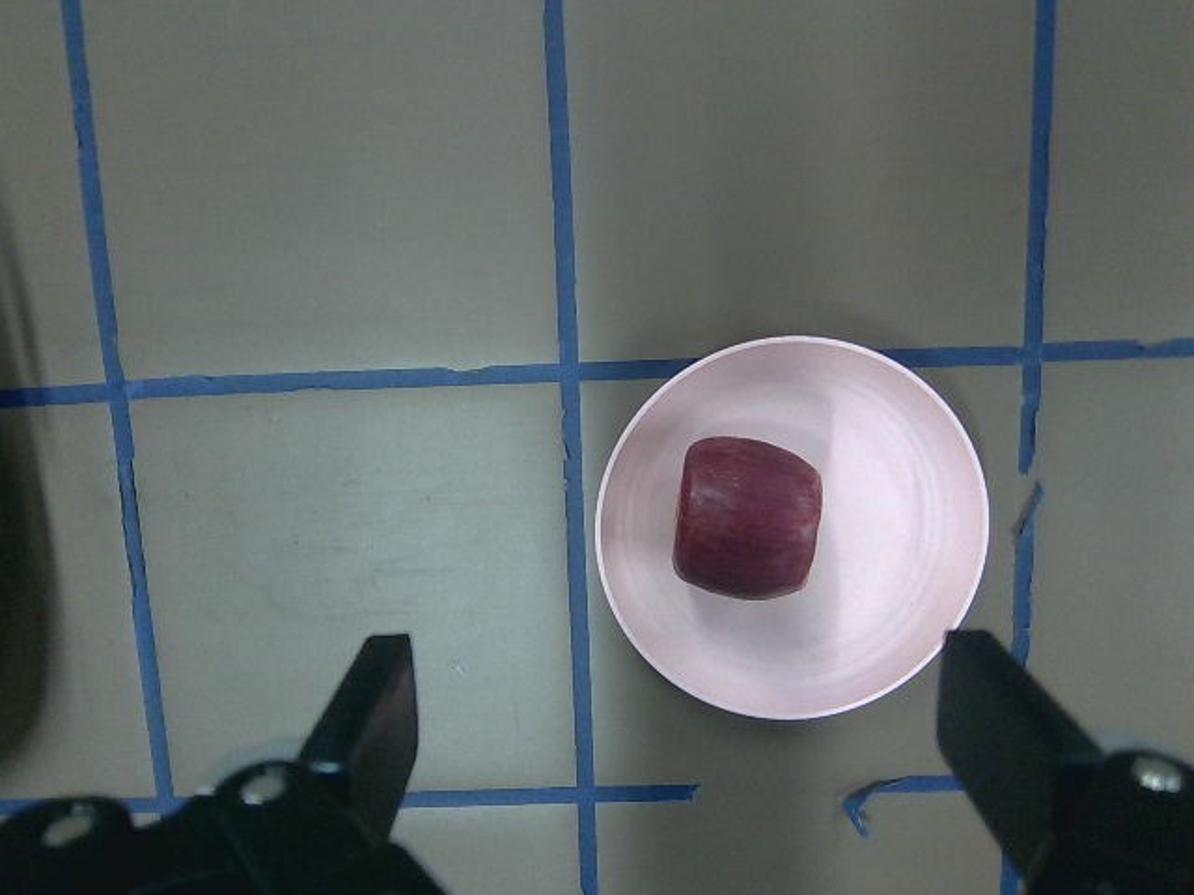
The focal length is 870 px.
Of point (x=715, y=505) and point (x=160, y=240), point (x=160, y=240) is lower.
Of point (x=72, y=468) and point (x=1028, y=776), point (x=72, y=468) is lower.
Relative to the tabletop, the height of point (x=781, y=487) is 3.0 inches.
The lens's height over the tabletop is 18.0 inches.
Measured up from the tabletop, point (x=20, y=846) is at 14.8 inches.
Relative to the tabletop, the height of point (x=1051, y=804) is 14.1 inches.
